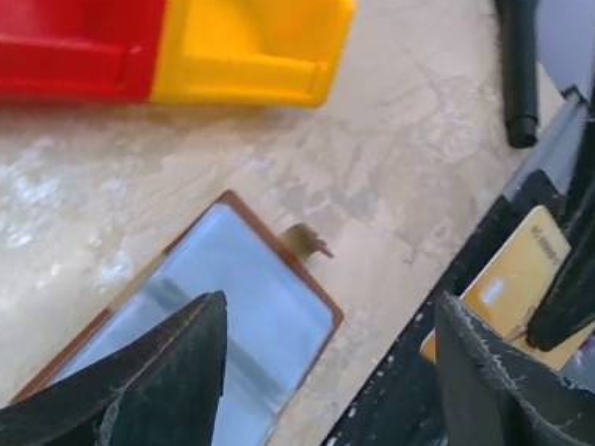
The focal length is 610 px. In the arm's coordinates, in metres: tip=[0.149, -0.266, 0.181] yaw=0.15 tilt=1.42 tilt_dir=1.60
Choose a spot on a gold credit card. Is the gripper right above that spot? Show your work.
Gold credit card: pixel (511, 287)
Spot straight below the gripper: (100, 418)
Offset right in the picture: about 0.060 m
Offset up in the picture: about 0.018 m
Picture right, in the arm's axes = (cos(yaw), sin(yaw)) = (cos(0.15), sin(0.15)) = (0.989, 0.149)
Picture up, in the arm's axes = (-sin(yaw), cos(yaw)) = (-0.149, 0.989)
Move = offset right * picture right + offset up * picture up = 0.060 * (0.989, 0.149) + 0.018 * (-0.149, 0.989) = (0.057, 0.027) m
Target = tip + move = (0.149, -0.266) + (0.057, 0.027) = (0.206, -0.239) m
Length of the move = sqrt(0.057^2 + 0.027^2) = 0.063 m
Lined up (within 0.02 m)? 0.063 >= 0.02, so no
